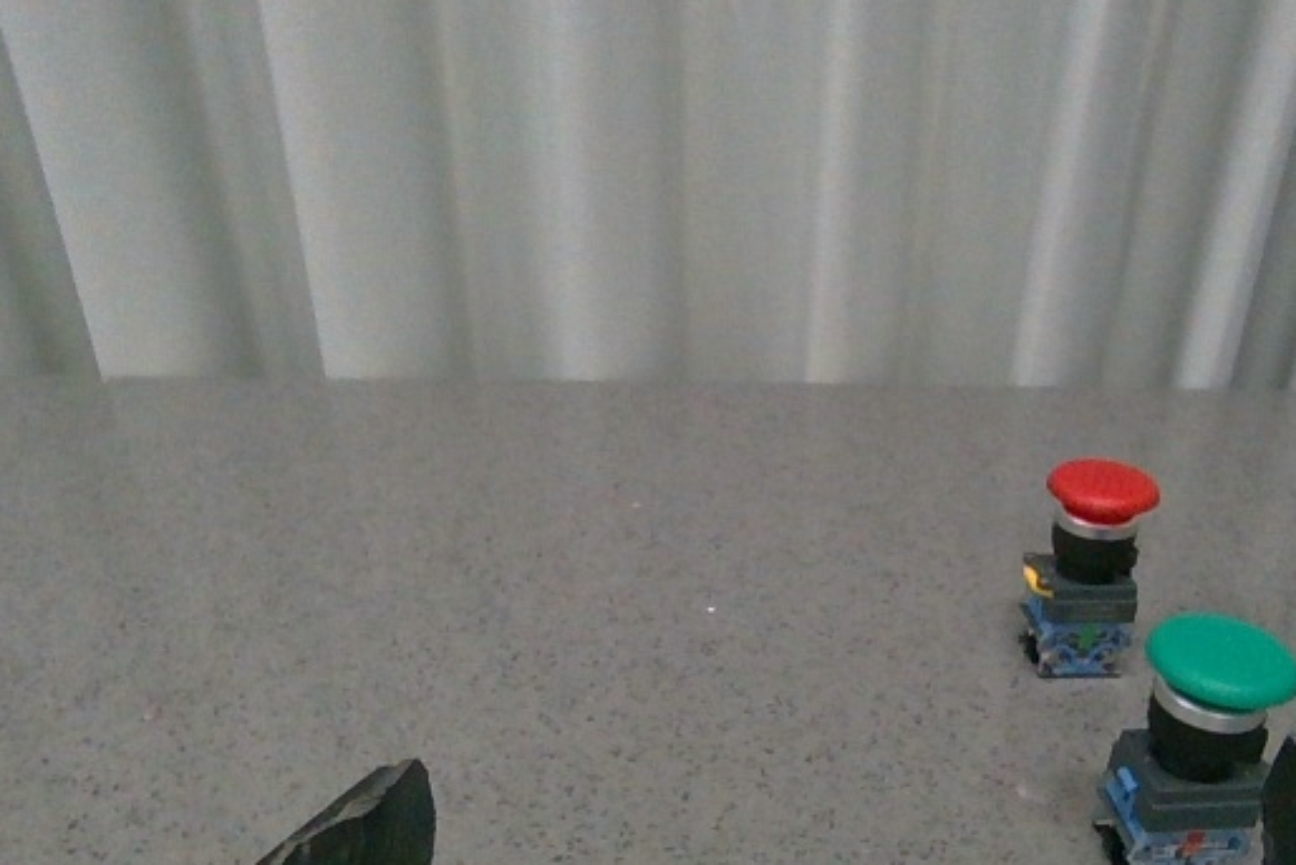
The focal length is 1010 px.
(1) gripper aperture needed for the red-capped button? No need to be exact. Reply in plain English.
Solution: The red-capped button is roughly 0.04m across.
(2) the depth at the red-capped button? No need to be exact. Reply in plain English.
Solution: The distance between the camera and the red-capped button comes out to 0.35m.
